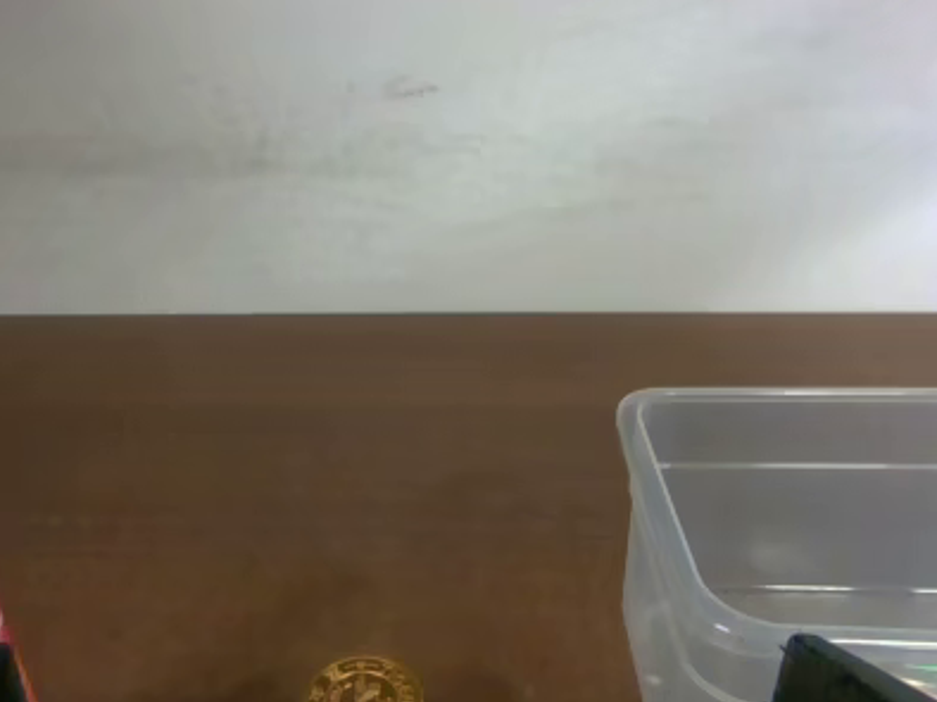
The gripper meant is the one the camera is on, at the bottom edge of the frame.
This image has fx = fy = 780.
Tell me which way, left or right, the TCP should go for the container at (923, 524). Right
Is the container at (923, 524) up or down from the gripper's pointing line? Down
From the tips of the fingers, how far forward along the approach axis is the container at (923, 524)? 191 mm
